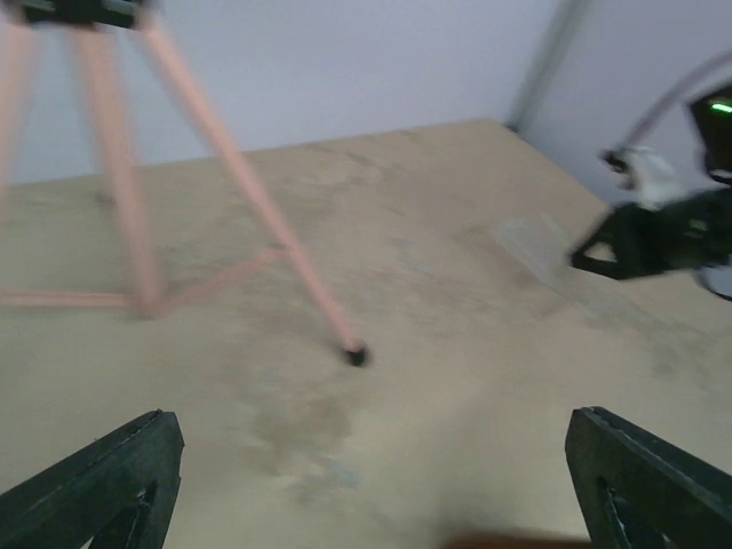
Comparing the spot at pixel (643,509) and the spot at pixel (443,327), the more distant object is the spot at pixel (443,327).
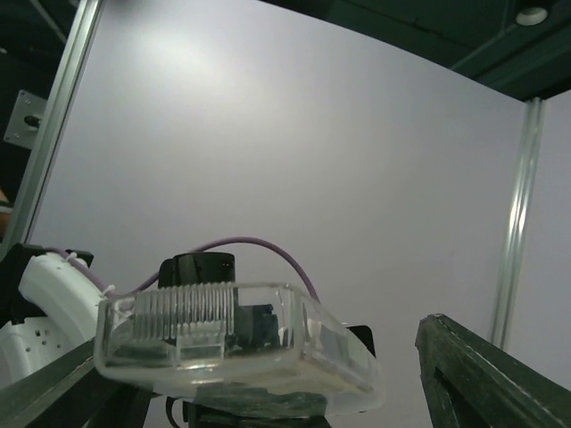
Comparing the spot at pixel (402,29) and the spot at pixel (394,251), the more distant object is the spot at pixel (402,29).
